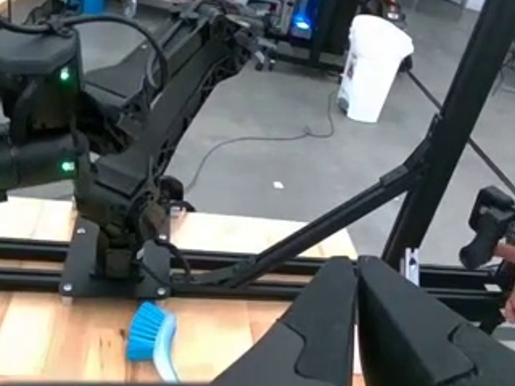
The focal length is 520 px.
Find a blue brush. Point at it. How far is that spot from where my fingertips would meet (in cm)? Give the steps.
Where the fingertips would meet: pixel (358, 284), depth ≈ 11.0 cm
Blue brush: pixel (153, 324), depth ≈ 58.5 cm
Forward = object depth - fingertip depth = 58.5 - 11.0 = 47.5 cm
Right of the fingertips ≈ -18.6 cm
Down from the fingertips ≈ 12.9 cm
Distance = √(forward² + right² + down²) = √(47.5² + (-18.6)² + 12.9²) = 52.6 cm
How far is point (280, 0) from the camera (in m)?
3.861
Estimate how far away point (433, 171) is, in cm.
63.5
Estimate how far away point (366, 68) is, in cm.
340.1
